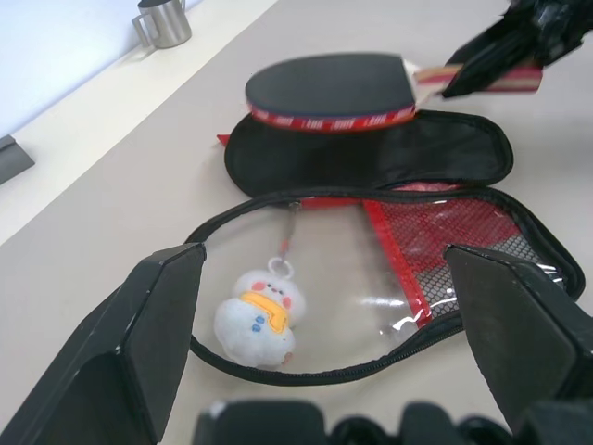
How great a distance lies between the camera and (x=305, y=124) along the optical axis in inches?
10.76

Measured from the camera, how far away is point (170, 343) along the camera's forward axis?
7.5cm

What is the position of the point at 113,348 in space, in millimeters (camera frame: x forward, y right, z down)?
(58, -29, 20)

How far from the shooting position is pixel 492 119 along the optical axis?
347mm

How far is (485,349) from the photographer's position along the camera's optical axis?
0.269 feet

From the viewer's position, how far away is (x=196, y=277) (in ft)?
0.318

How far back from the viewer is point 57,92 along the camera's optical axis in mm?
590

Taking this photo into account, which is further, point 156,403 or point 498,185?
point 498,185

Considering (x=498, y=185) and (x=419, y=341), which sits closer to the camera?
(x=419, y=341)

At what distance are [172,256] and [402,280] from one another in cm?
18.8

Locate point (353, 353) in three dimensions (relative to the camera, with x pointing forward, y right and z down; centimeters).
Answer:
(22.0, 3.4, 7.9)

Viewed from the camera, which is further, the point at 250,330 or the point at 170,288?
the point at 250,330

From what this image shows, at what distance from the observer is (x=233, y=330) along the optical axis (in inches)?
8.01

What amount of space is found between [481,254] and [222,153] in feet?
1.068

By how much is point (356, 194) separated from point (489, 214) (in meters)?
0.101

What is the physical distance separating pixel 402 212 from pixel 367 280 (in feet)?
0.209

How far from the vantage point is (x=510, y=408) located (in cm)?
7.3

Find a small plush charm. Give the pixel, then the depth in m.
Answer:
(260, 316), 0.208 m
